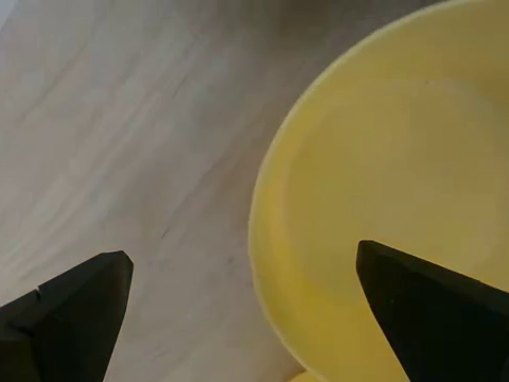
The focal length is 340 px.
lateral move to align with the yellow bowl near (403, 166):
right by 6.6 centimetres
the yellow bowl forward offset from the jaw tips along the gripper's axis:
3.3 centimetres
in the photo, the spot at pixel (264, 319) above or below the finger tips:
below
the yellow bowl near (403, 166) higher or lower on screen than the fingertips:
higher
